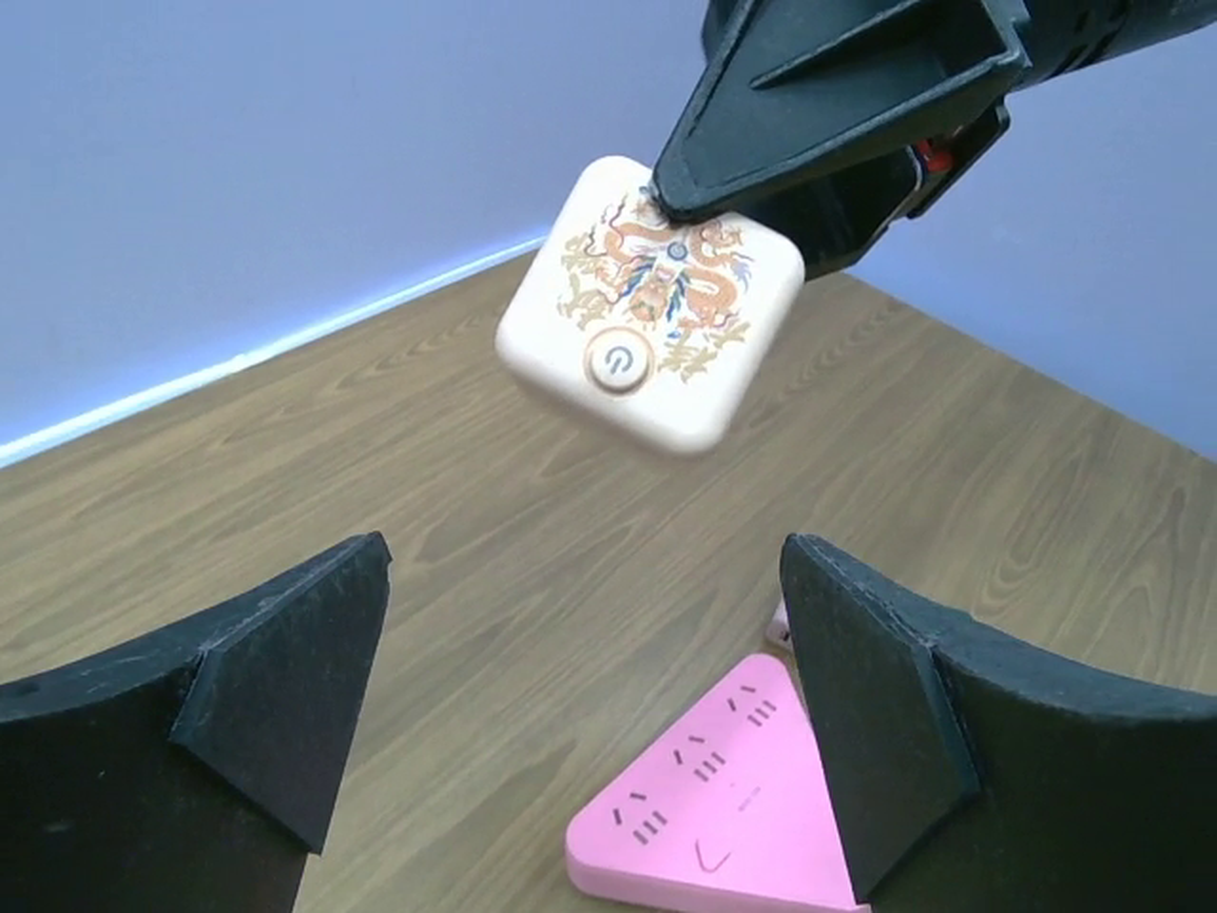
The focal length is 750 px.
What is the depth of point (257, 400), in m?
0.55
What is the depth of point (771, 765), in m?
0.35
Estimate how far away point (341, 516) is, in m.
0.48
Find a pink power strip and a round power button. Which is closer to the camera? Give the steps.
Pink power strip: at (715, 822), depth ~ 33.4 cm
Round power button: at (618, 352), depth ~ 16.3 cm
Compare the depths: 16.3 < 33.4
Closer: round power button
